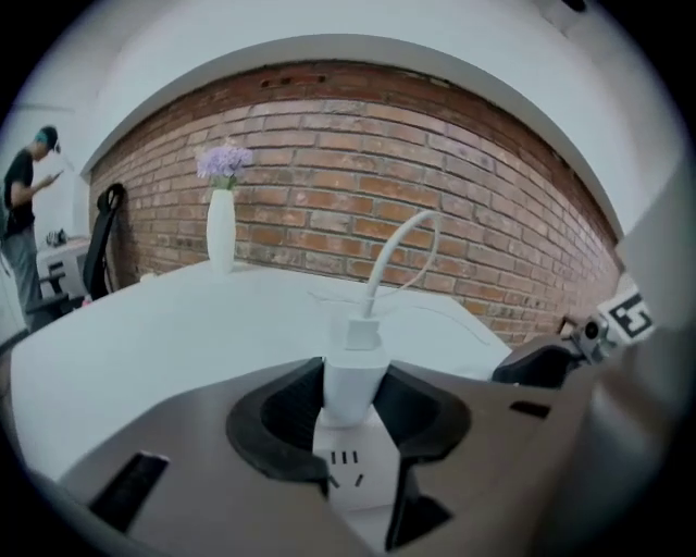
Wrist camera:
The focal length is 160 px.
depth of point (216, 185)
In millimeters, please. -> 302 millimeters
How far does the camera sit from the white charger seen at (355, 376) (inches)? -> 3.0 inches
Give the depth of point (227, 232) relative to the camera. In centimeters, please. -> 35.1 centimeters
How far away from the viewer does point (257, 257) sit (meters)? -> 0.486 meters
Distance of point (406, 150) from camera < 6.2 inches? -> no
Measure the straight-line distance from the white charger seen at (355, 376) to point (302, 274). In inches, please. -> 16.7 inches
